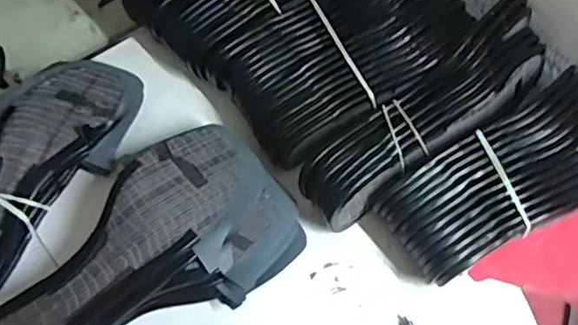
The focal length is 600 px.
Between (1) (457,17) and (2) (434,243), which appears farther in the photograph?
(1) (457,17)

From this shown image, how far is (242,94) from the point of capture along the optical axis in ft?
1.83

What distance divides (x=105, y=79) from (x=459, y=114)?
33.5 centimetres

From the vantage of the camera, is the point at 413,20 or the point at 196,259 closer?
the point at 196,259

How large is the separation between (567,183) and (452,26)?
0.566 feet

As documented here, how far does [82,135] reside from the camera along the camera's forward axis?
0.55 metres

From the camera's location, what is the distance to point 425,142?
0.52 meters

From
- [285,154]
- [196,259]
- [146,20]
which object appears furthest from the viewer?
[146,20]

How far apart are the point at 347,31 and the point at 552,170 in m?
0.22

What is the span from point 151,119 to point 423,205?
0.925 feet

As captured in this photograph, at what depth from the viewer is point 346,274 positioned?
1.733 feet

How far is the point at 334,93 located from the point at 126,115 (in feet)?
0.65

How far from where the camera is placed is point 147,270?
0.47m

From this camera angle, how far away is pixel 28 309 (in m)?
0.47

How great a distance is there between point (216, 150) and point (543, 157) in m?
0.28

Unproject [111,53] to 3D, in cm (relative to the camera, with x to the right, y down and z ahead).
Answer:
(-18.6, -11.4, 64.4)

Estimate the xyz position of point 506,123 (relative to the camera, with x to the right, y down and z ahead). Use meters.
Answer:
(0.190, -0.034, 0.507)

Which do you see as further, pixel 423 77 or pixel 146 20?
pixel 146 20

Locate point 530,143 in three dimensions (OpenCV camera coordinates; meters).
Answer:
(0.208, -0.016, 0.500)

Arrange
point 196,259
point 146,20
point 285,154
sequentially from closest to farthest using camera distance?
1. point 196,259
2. point 285,154
3. point 146,20

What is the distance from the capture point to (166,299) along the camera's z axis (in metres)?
0.49

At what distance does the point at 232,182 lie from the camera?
0.52m

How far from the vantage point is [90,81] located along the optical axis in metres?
0.58
